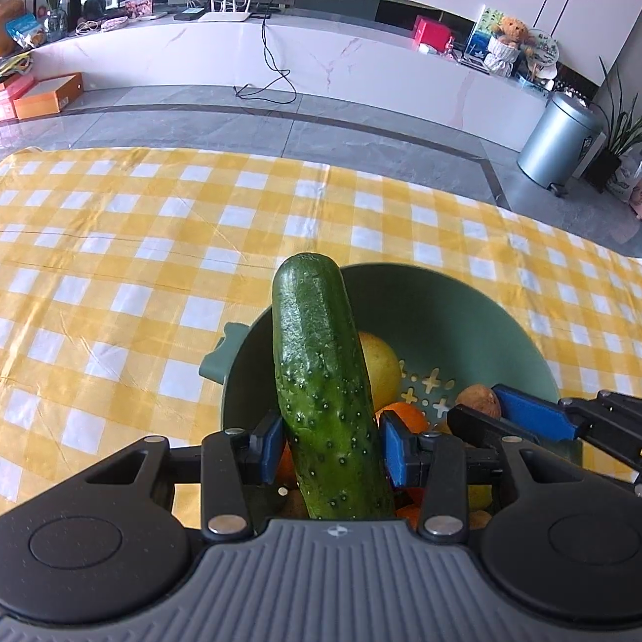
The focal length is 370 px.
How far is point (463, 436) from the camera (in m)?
0.173
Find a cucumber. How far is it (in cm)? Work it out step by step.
Location: (322, 382)
Opposite edges: (278, 398), (368, 380)
Span in the image = sqrt((368 - 278)^2 + (398 - 380)^2) = 92 px
Real span: about 3.4 cm
Distance = focal length * real span / span in the image = 370 * 3.4 / 92 = 13.7 cm
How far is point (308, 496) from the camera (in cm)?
12.8
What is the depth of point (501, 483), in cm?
8.3
